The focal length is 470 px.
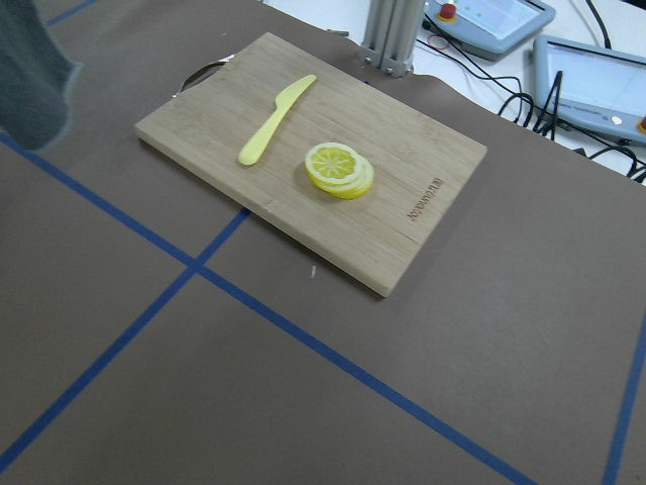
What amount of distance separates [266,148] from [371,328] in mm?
227

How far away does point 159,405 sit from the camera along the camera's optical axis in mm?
369

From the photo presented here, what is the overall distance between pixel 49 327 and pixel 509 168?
505mm

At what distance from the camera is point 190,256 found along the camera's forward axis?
0.44 metres

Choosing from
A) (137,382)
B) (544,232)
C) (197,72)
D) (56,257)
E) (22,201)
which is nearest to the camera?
(137,382)

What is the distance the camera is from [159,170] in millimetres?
498

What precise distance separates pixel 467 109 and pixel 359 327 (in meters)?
0.34

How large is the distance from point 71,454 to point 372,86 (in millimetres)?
508

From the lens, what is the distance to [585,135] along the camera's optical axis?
28.95 inches

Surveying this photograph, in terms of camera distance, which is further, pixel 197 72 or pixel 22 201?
pixel 197 72

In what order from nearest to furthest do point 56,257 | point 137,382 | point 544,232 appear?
point 137,382 < point 56,257 < point 544,232

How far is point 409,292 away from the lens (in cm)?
44.8

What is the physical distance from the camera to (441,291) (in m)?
0.45

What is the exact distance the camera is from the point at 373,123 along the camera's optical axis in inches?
21.64

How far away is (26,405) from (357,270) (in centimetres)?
29.1

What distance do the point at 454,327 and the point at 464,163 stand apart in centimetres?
19.9

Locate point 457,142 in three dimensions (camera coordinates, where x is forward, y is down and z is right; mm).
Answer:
(548, -115, 157)

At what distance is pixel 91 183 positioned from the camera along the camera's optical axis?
0.48 metres

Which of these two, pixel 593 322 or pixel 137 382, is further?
pixel 593 322

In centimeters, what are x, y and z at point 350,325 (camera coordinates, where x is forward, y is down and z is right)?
(42.3, 7.7, 2.4)

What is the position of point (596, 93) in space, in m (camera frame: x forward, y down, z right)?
(0.786, -0.249, 0.459)

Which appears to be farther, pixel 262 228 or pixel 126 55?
pixel 126 55

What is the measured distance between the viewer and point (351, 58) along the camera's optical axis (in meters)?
0.64
